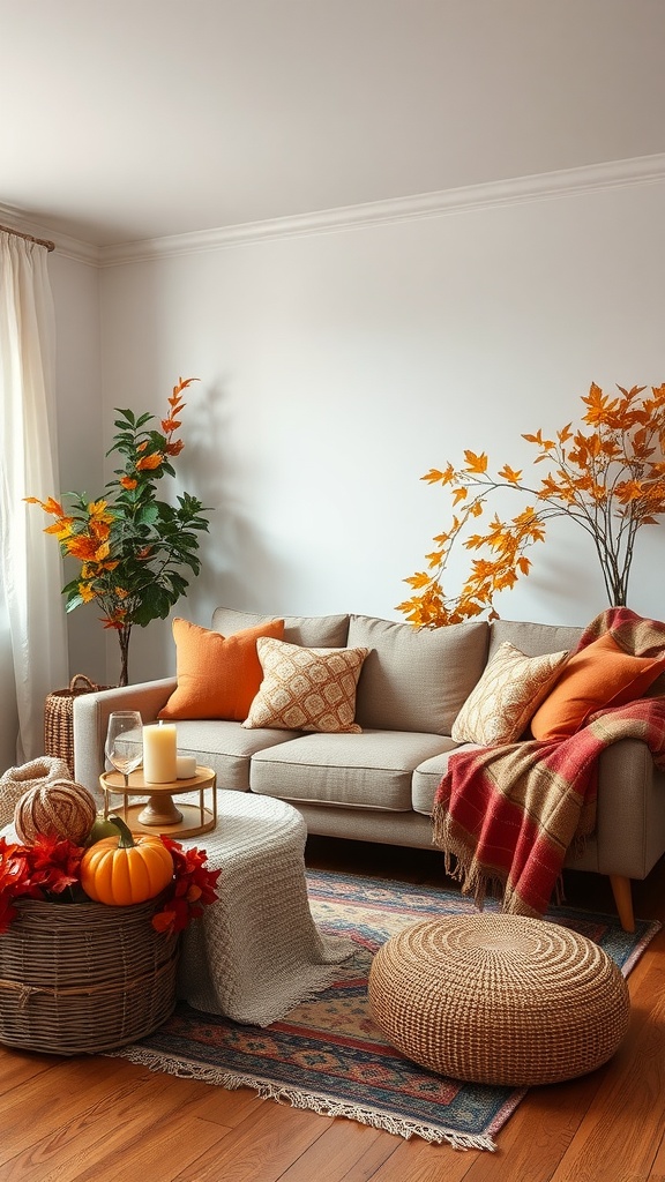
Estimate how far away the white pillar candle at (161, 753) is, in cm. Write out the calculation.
Edge pixels: (160, 723), (159, 784)
True size: about 15.6 cm
Size in the image = sqrt((160 - 159)^2 + (784 - 723)^2) = 61 px
Focal length: about 1070 px
Distance from the camera = focal length * true size / size in the image = 1070 * 15.6 / 61 = 273.6 cm
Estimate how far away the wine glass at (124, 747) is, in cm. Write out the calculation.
Edge pixels: (125, 711), (125, 783)
True size: about 18.3 cm
Size in the image = 783 - 711 = 72 px
Distance from the camera = focal length * true size / size in the image = 1070 * 18.3 / 72 = 272.0 cm
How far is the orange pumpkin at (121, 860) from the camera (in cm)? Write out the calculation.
Edge pixels: (87, 848), (165, 889)
True size: about 19.4 cm
Size in the image = sqrt((165 - 87)^2 + (889 - 848)^2) = 88 px
Distance from the camera = focal length * true size / size in the image = 1070 * 19.4 / 88 = 235.9 cm
